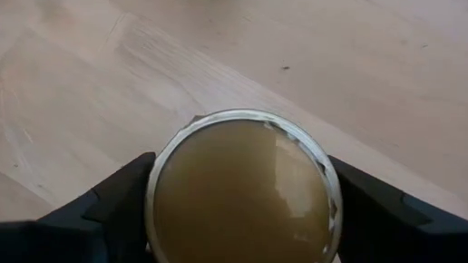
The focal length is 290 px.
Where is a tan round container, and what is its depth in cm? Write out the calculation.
Location: (243, 198)
Endpoints: (147, 193), (340, 193)
Apparent size = 340 - 147 = 193 px
Actual size ≈ 5.4 cm
Distance = focal length × actual size / apparent size = 290 × 5.4 / 193 = 8.1 cm
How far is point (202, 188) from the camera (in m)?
0.083
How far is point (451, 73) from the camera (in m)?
0.205
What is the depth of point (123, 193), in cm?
7.3
